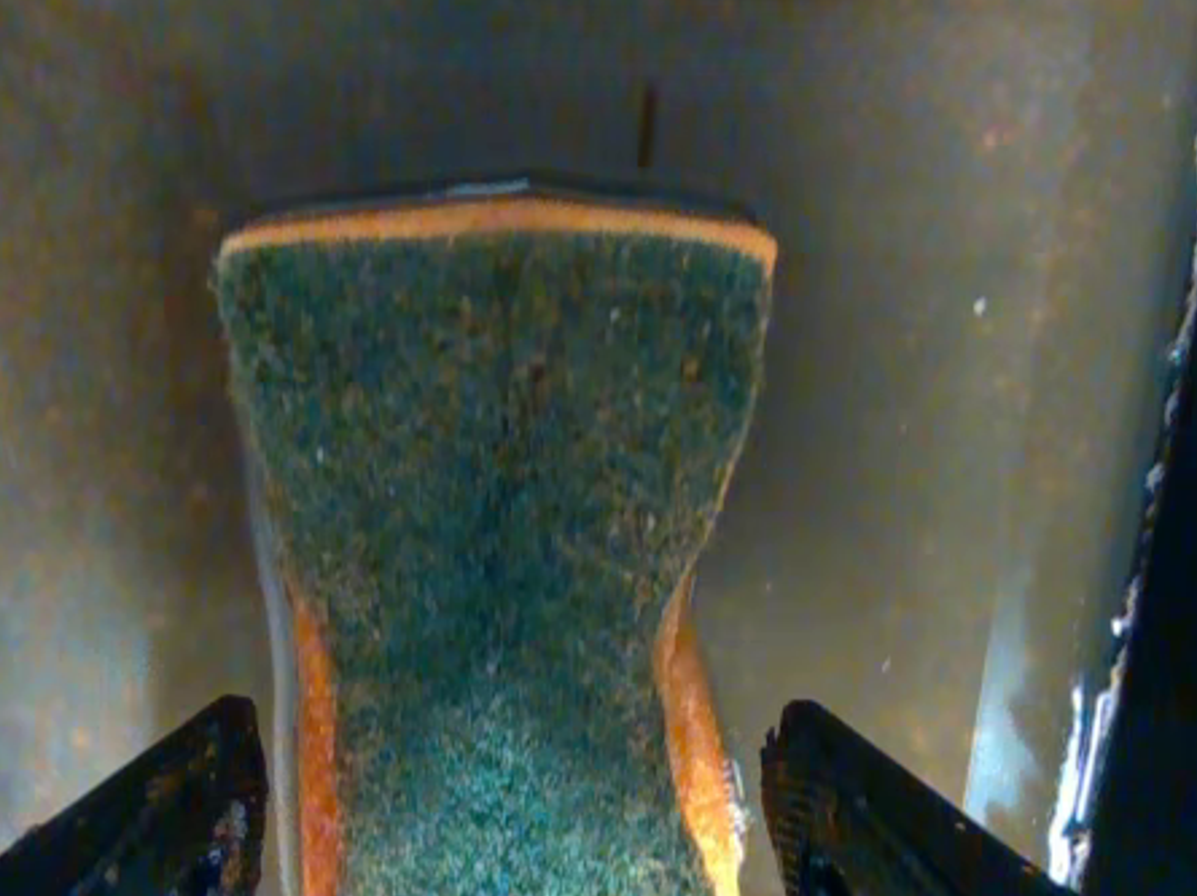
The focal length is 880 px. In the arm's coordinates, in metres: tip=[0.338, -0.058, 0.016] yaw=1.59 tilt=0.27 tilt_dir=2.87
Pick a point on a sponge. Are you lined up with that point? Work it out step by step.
Sponge: pixel (496, 491)
Spot straight below the gripper: (510, 746)
Offset right in the picture: about -0.002 m
Offset up in the picture: about 0.031 m
Picture right, in the arm's axes = (cos(yaw), sin(yaw)) = (cos(1.59), sin(1.59)) = (-0.019, 1.000)
Picture up, in the arm's axes = (-sin(yaw), cos(yaw)) = (-1.000, -0.019)
Move = offset right * picture right + offset up * picture up = -0.002 * (-0.019, 1.000) + 0.031 * (-1.000, -0.019) = (-0.031, -0.003) m
Target = tip + move = (0.338, -0.058) + (-0.031, -0.003) = (0.307, -0.061) m
Length of the move = sqrt((-0.031)^2 + (-0.003)^2) = 0.031 m
Lined up (within 0.02 m)? 0.031 >= 0.02, so no
